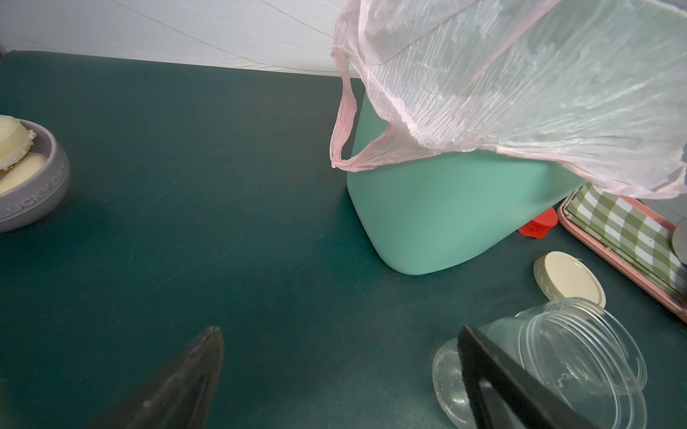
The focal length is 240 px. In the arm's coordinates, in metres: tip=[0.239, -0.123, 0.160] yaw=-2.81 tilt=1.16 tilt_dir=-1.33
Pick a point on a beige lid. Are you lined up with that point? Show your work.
Beige lid: pixel (566, 279)
Spot straight below the gripper: (305, 385)
Error right in the picture ≈ 0.336 m
Error up in the picture ≈ 0.110 m
Picture right, in the arm's axes = (cos(yaw), sin(yaw)) = (cos(-2.81), sin(-2.81)) = (-0.946, -0.326)
Picture up, in the arm's axes = (-sin(yaw), cos(yaw)) = (0.326, -0.946)
Move = error right · picture right + error up · picture up = 0.336 · (-0.946, -0.326) + 0.110 · (0.326, -0.946) = (-0.282, -0.214) m
Goal = tip + move = (0.239, -0.123) + (-0.282, -0.214) = (-0.043, -0.337) m
Length of the move = √((-0.282)² + (-0.214)²) = 0.354 m
Lined up (within 0.02 m)? 0.354 ≥ 0.02, so no
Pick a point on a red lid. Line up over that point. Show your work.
Red lid: pixel (537, 227)
Spot straight below the gripper: (305, 385)
Error right in the picture ≈ 0.337 m
Error up in the picture ≈ 0.187 m
Picture right, in the arm's axes = (cos(yaw), sin(yaw)) = (cos(-2.81), sin(-2.81)) = (-0.946, -0.326)
Picture up, in the arm's axes = (-sin(yaw), cos(yaw)) = (0.326, -0.946)
Move = error right · picture right + error up · picture up = 0.337 · (-0.946, -0.326) + 0.187 · (0.326, -0.946) = (-0.258, -0.287) m
Goal = tip + move = (0.239, -0.123) + (-0.258, -0.287) = (-0.019, -0.410) m
Length of the move = √((-0.258)² + (-0.287)²) = 0.386 m
Lined up before moving (within 0.02 m)? 0.386 ≥ 0.02, so no
